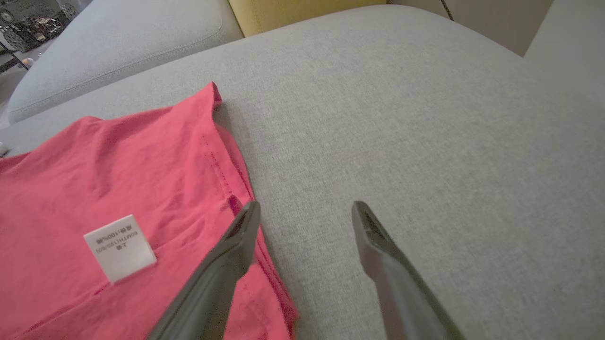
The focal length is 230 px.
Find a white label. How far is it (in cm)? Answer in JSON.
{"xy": [118, 243], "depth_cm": 13.5}
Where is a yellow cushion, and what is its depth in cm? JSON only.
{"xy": [261, 14], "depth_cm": 44.5}
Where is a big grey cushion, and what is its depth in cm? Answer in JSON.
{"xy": [385, 111], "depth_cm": 20.1}
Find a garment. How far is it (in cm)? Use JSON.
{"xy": [150, 164], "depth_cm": 18.8}
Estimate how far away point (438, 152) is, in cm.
17.1
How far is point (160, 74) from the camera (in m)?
0.311
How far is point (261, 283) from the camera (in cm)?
12.8
